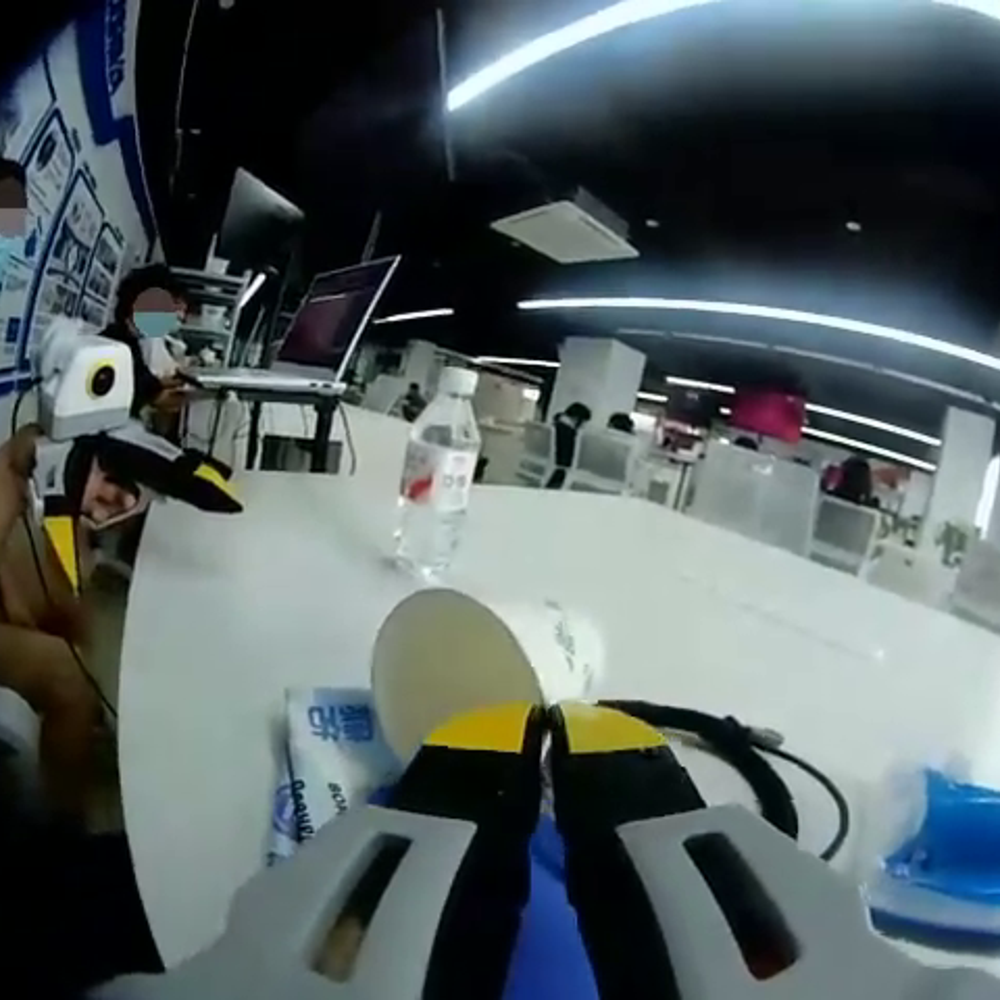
Measured along its longest side, the bottle is about 175 mm.
Comparing the bottle and the white strip located at (880, 332), the smaller distance from the camera belongs to the bottle.
From the camera's viewpoint, the farther of the paper cup and the laptop is the laptop.
